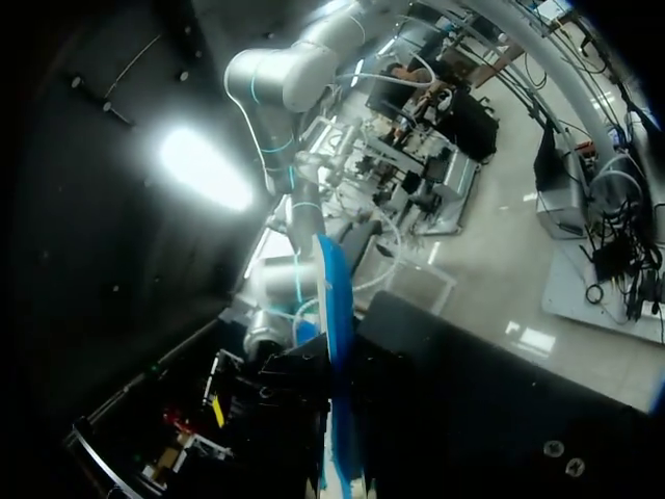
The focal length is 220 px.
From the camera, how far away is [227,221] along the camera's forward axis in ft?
14.030

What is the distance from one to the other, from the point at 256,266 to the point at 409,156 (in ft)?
6.369

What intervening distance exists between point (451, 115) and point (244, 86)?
5.803 ft

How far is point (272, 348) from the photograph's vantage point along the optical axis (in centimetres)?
34.8

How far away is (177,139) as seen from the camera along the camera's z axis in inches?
55.33

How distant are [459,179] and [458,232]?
45.2 cm

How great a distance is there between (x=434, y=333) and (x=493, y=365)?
0.486 ft

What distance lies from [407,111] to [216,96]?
2.439 m

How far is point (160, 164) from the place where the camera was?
71.80 inches

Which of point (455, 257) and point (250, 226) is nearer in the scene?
point (455, 257)

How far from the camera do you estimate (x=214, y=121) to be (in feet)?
7.542

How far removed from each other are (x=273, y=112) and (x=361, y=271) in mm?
1050

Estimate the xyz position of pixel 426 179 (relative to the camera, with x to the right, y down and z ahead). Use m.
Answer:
(0.733, -0.644, 1.656)

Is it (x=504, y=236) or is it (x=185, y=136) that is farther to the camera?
(x=185, y=136)

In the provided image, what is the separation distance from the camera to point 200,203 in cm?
305.4

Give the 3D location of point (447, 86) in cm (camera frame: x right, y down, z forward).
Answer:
(107.7, -168.5, 149.1)

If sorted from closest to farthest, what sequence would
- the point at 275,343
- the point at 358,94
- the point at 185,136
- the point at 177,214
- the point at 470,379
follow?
the point at 470,379
the point at 275,343
the point at 185,136
the point at 177,214
the point at 358,94

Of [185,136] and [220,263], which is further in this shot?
[220,263]

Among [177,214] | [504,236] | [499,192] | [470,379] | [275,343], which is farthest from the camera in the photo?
[177,214]

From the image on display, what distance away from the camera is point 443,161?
5.299 ft

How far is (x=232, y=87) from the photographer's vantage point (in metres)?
0.277

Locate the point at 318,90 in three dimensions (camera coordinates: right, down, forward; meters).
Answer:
(-0.038, -0.306, 0.320)

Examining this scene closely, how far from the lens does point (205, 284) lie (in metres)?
4.353
